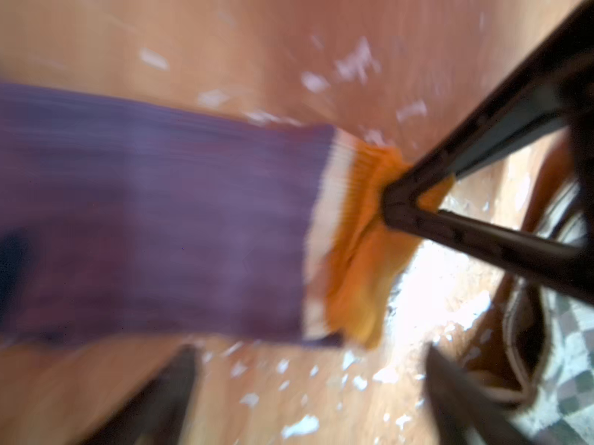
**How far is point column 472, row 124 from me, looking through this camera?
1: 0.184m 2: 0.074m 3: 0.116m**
2

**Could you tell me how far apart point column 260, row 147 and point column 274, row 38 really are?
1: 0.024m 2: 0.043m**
2

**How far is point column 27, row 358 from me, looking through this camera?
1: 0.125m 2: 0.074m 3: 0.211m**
1

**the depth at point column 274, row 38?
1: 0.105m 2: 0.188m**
1

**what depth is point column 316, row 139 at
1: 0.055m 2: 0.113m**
2

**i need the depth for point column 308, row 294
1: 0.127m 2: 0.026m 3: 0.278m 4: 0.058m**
1

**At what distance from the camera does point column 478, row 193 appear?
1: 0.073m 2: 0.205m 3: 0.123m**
3

